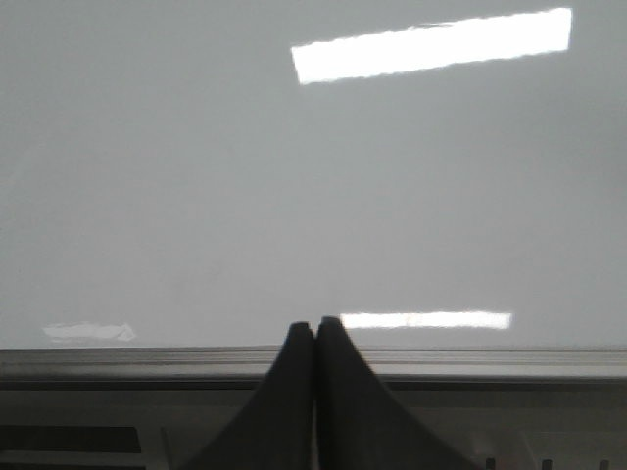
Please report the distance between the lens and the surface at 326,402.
Looks like 8.6 cm.

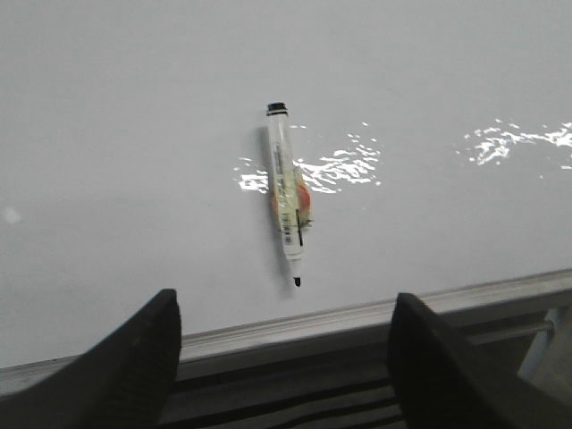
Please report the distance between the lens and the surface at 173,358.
Looks like 10.8 cm.

